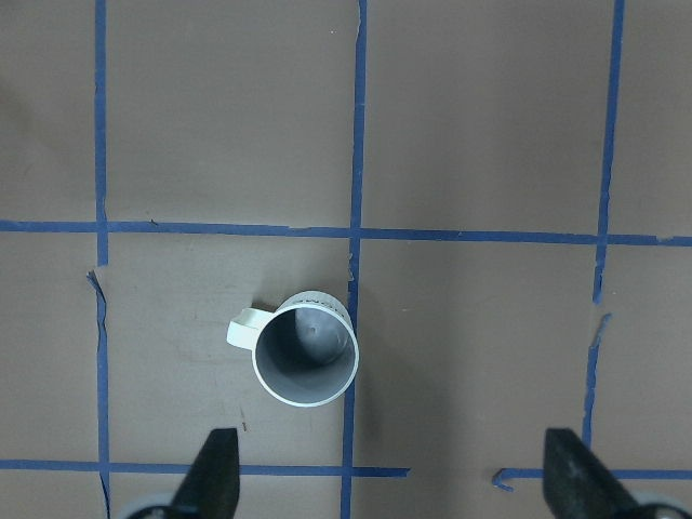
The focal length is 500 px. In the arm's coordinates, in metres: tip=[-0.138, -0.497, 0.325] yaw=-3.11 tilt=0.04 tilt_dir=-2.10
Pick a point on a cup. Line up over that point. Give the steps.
Cup: pixel (304, 345)
Where the gripper would land: (355, 295)
Gap right in the picture ≈ -0.051 m
Gap up in the picture ≈ -0.048 m
Picture right, in the arm's axes = (cos(yaw), sin(yaw)) = (cos(-3.11), sin(-3.11)) = (-1.000, -0.032)
Picture up, in the arm's axes = (-sin(yaw), cos(yaw)) = (0.032, -1.000)
Move = gap right × picture right + gap up × picture up = -0.051 × (-1.000, -0.032) + (-0.048) × (0.032, -1.000) = (0.049, 0.050) m
New position = tip + move = (-0.138, -0.497) + (0.049, 0.050) = (-0.089, -0.447) m
Distance to move = √(0.049² + 0.050²) = 0.070 m
Already lined up (within 0.02 m)? 0.070 ≥ 0.02, so no
